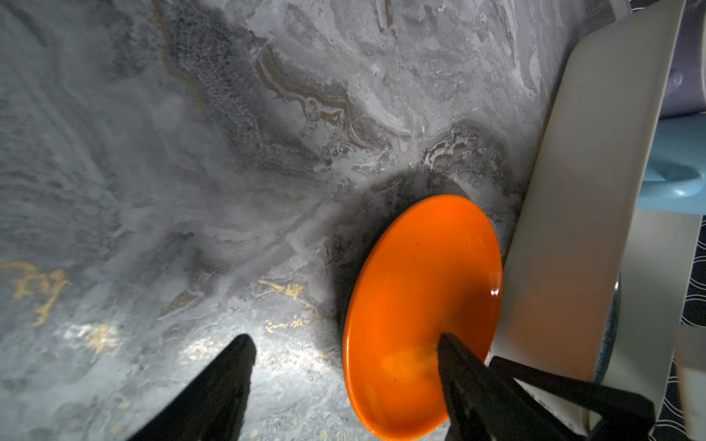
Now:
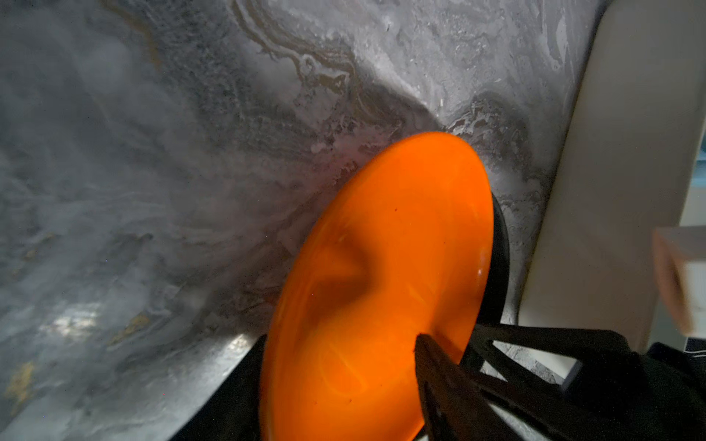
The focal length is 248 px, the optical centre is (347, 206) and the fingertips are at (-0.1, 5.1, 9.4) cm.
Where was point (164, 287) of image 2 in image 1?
[199, 273]
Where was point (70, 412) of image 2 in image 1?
[129, 366]
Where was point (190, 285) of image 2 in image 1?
[218, 273]
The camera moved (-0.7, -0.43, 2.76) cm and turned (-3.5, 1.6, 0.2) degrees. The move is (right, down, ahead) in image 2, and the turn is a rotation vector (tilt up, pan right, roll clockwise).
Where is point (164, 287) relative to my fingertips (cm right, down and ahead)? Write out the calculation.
Match in image 1: (199, 273)
Lens distortion: small
With the camera's turn undone = (199, 273) rotated by (3.5, -1.6, -0.2) degrees = (192, 259)
Disparity in x = 192 - 164 = 28 px
Pixels from centre = 192 - 347 = -155 px
Depth = (focal length · move right - pixels from centre · move ahead) / disparity = (248 · (-0.7) - (-155) · 2.76) / 28 = (-173.6 - (-427.8)) / 28 = 254.2 / 28 = 9.1 cm
Right of the camera ≈ -6.7 cm
Down from the camera ≈ 2.8 cm
Offset = (right, down, depth) - fingertips = (-6.7, 2.8, 9.1) - (-0.1, 5.1, 9.4) = (-6.6, -2.3, -0.3) cm
Between the fingers? no
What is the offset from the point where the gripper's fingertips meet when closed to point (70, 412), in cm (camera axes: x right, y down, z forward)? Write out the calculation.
Match in image 1: (129, 366)
Lens distortion: small
With the camera's turn undone = (129, 366) rotated by (3.5, -1.6, -0.2) degrees = (125, 350)
Disparity in y = 350 - 412 = -62 px
Pixels from centre = 350 - 206 = 144 px
Depth = (focal length · move down - pixels from centre · move ahead) / disparity = (248 · (-0.43) - 144 · 2.76) / (-62) = (-106.64 - 397.44) / (-62) = -504.08 / (-62) = 8.1 cm
Right of the camera ≈ -9.1 cm
Down from the camera ≈ 6.4 cm
Offset = (right, down, depth) - fingertips = (-9.1, 6.4, 8.1) - (-0.1, 5.1, 9.4) = (-9.0, 1.3, -1.3) cm
Between the fingers? no
